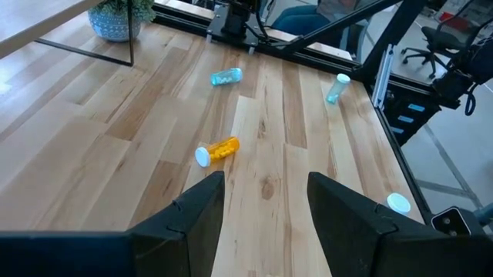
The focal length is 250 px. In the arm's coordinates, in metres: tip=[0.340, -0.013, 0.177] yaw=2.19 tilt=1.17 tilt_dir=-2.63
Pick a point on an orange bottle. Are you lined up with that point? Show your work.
Orange bottle: pixel (217, 151)
Spot straight below the gripper: below the image
Gap right in the image ≈ -0.013 m
Gap up in the image ≈ 0.179 m
Image right, in the arm's axes = (cos(yaw), sin(yaw)) = (cos(2.19), sin(2.19)) = (-0.580, 0.814)
Image up, in the arm's axes = (-sin(yaw), cos(yaw)) = (-0.814, -0.580)
Move = gap right × image right + gap up × image up = -0.013 × (-0.580, 0.814) + 0.179 × (-0.814, -0.580) = (-0.138, -0.114) m
Goal = tip + move = (0.340, -0.013) + (-0.138, -0.114) = (0.202, -0.127) m
Distance to move = √((-0.138)² + (-0.114)²) = 0.179 m
Lined up (within 0.02 m)? 0.179 ≥ 0.02, so no
